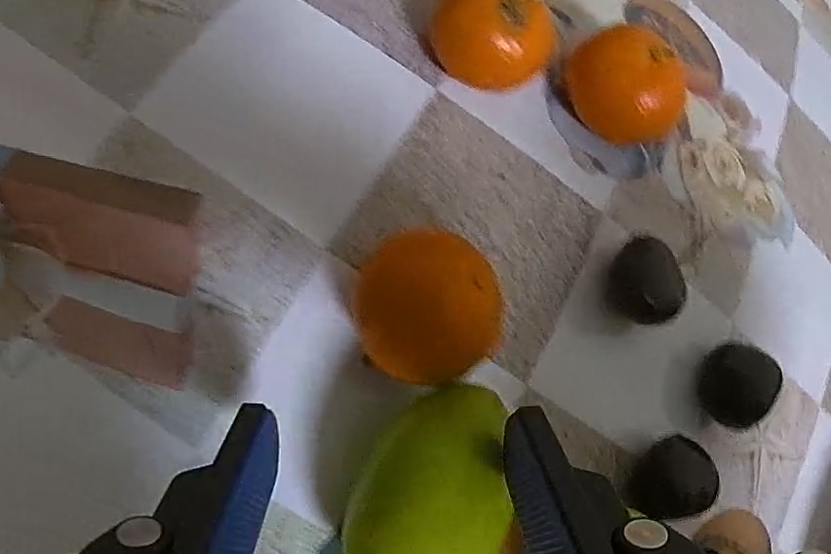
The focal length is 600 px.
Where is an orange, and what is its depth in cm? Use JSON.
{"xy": [427, 306], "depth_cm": 12.9}
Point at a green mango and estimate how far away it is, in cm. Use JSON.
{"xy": [432, 504], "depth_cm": 11.7}
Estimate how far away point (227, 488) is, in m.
0.084
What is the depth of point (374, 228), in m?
0.161
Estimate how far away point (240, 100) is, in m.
0.159
